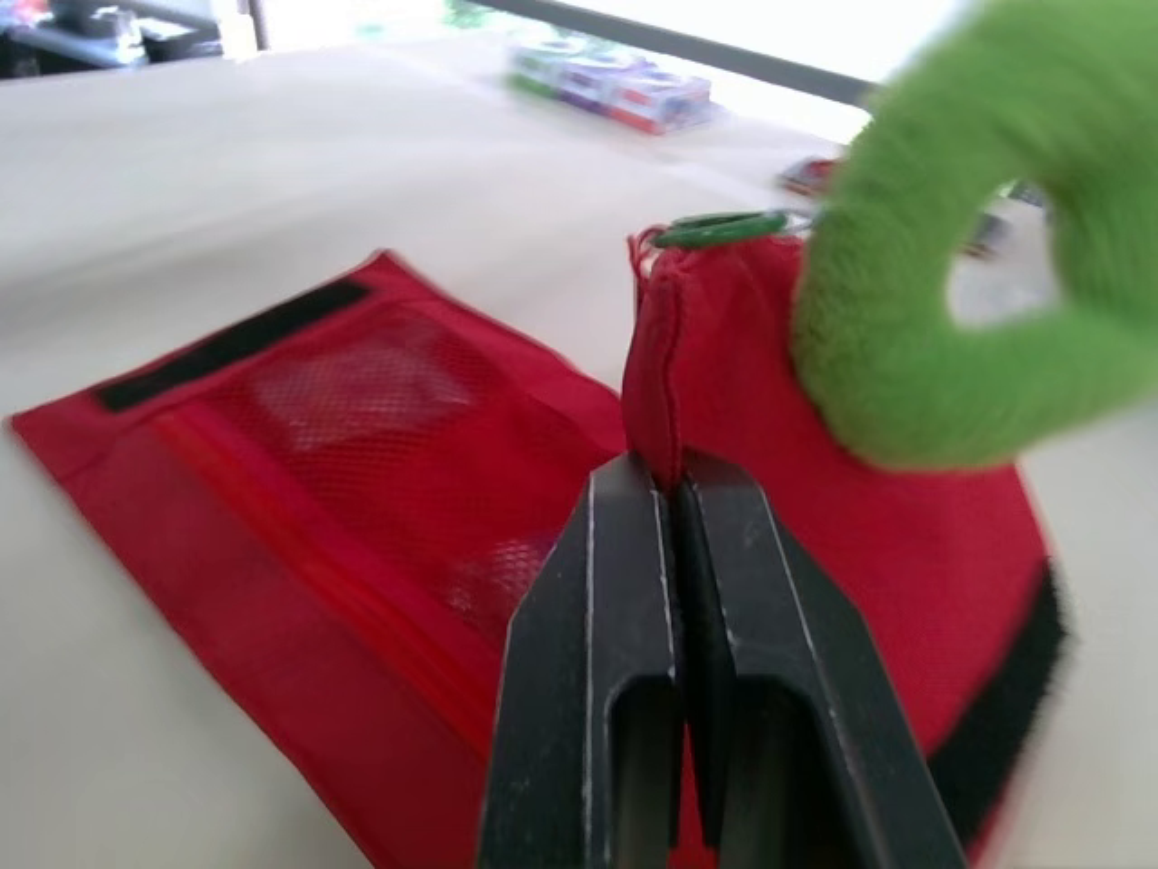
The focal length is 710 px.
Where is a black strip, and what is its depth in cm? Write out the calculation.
Position in the image: (283, 321)
Edge pixels: (101, 403), (362, 286)
Apparent span = sqrt((362 - 101)**2 + (403 - 286)**2) = 286 px
Real span ~ 12.3 cm
Depth = focal length * real span / apparent span = 710 * 12.3 / 286 = 30.5 cm
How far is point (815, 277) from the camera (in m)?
0.121
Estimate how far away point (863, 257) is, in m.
0.117
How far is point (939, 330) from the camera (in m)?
0.120
